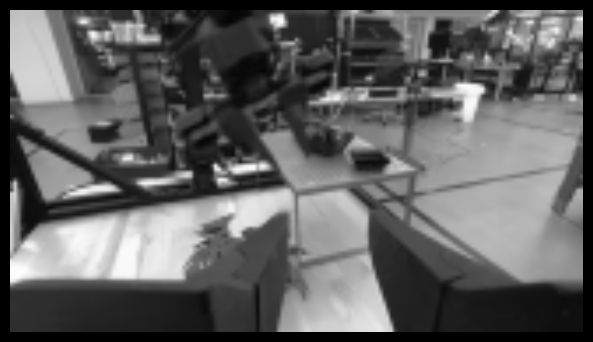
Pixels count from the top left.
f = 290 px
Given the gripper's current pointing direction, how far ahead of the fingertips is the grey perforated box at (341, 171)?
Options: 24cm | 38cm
38cm
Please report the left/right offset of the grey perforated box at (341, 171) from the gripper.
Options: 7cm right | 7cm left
7cm right
